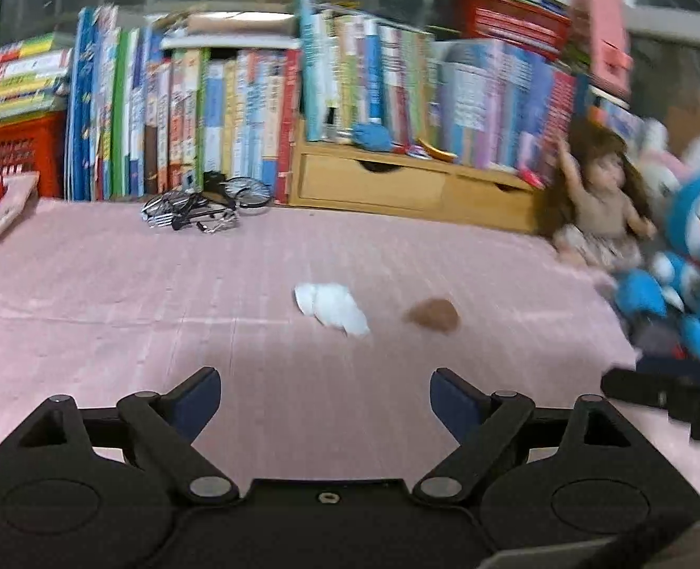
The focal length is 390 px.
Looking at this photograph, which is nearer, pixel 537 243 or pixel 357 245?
pixel 357 245

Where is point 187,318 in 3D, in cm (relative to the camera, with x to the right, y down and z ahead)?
(-13.5, 2.9, 30.8)

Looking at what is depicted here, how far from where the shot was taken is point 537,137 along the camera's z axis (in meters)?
0.643

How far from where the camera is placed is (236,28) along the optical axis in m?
0.475

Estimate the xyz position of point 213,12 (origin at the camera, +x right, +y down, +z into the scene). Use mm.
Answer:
(-199, -411, 465)

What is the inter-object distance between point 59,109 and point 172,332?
1.392 ft

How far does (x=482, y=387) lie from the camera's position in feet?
0.971

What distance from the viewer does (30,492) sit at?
0.143 feet

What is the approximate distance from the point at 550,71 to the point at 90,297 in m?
0.772

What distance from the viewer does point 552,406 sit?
286mm

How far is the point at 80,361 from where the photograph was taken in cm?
23.7

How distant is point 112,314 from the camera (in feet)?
0.953

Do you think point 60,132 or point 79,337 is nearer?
point 79,337

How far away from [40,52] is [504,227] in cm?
83.1

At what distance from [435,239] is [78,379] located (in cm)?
46.7

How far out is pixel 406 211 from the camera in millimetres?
620

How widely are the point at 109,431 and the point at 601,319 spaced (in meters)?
0.515

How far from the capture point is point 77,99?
16.58 inches

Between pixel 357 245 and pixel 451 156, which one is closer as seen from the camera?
pixel 357 245

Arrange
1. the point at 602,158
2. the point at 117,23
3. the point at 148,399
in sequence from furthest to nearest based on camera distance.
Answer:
the point at 602,158 > the point at 117,23 > the point at 148,399

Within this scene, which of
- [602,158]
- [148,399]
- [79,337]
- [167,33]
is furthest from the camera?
[602,158]

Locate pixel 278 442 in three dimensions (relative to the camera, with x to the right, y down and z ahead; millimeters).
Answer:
(-43, 97, 225)

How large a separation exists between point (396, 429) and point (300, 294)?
0.528 ft
